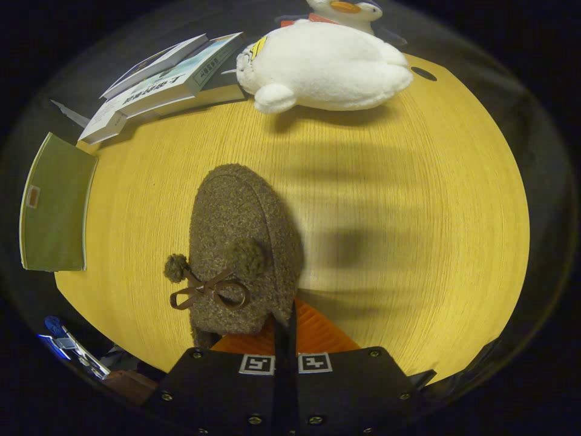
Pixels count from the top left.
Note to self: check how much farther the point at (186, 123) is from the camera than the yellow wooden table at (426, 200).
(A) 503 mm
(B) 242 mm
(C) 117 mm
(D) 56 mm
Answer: (D) 56 mm
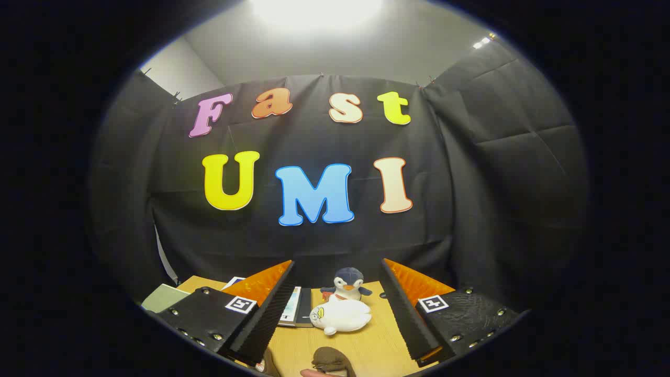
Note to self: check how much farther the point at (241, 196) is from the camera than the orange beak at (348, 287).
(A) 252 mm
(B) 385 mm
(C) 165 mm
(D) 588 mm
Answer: (A) 252 mm
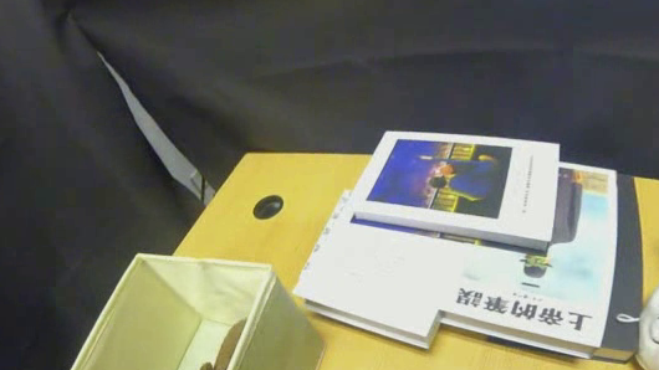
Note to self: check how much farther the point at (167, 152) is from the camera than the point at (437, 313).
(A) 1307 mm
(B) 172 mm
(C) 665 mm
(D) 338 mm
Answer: (C) 665 mm
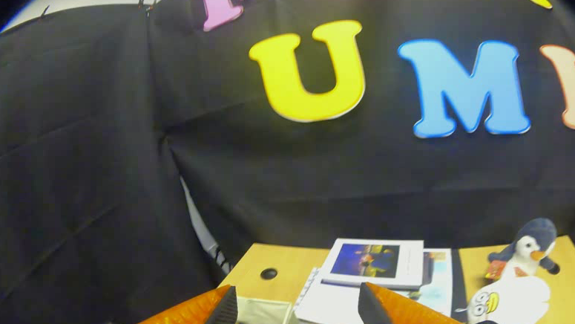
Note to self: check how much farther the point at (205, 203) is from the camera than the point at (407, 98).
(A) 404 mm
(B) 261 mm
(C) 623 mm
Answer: (A) 404 mm
